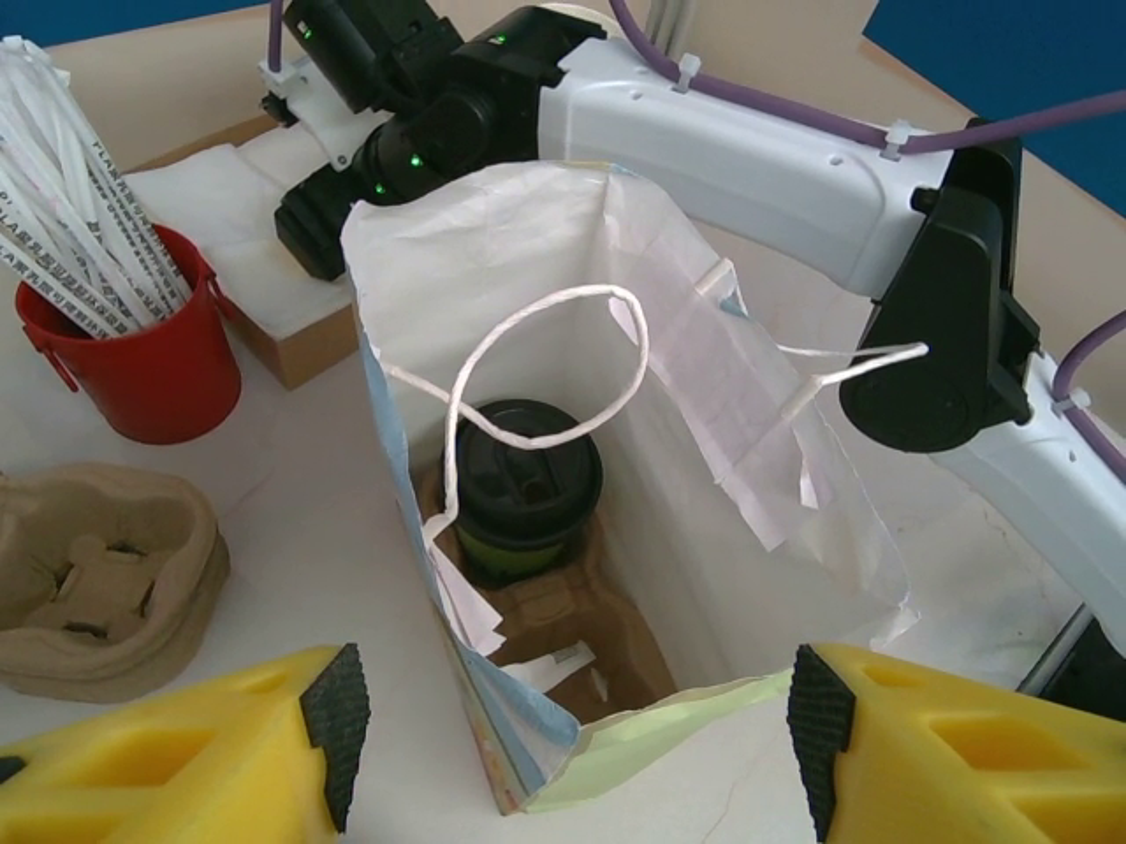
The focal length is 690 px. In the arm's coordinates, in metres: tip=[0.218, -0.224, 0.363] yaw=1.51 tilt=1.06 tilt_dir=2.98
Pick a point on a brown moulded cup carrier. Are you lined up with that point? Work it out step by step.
Brown moulded cup carrier: pixel (106, 570)
Spot straight below the gripper: (462, 839)
Offset right in the picture ~ -0.204 m
Offset up in the picture ~ 0.120 m
Picture right, in the arm's axes = (cos(yaw), sin(yaw)) = (cos(1.51), sin(1.51)) = (0.061, 0.998)
Picture up, in the arm's axes = (-sin(yaw), cos(yaw)) = (-0.998, 0.061)
Move = offset right * picture right + offset up * picture up = -0.204 * (0.061, 0.998) + 0.120 * (-0.998, 0.061) = (-0.132, -0.196) m
Target = tip + move = (0.218, -0.224) + (-0.132, -0.196) = (0.086, -0.420) m
Length of the move = sqrt((-0.132)**2 + (-0.196)**2) = 0.236 m
Lined up (within 0.02 m)? 0.236 >= 0.02, so no
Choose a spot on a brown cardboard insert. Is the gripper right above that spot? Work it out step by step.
Brown cardboard insert: pixel (581, 616)
Spot straight below the gripper: (462, 839)
Offset right in the picture ~ 0.061 m
Offset up in the picture ~ 0.116 m
Picture right, in the arm's axes = (cos(yaw), sin(yaw)) = (cos(1.51), sin(1.51)) = (0.061, 0.998)
Picture up, in the arm's axes = (-sin(yaw), cos(yaw)) = (-0.998, 0.061)
Move = offset right * picture right + offset up * picture up = 0.061 * (0.061, 0.998) + 0.116 * (-0.998, 0.061) = (-0.112, 0.068) m
Target = tip + move = (0.218, -0.224) + (-0.112, 0.068) = (0.106, -0.156) m
Length of the move = sqrt((-0.112)**2 + 0.068**2) = 0.131 m
Lined up (within 0.02 m)? 0.131 >= 0.02, so no
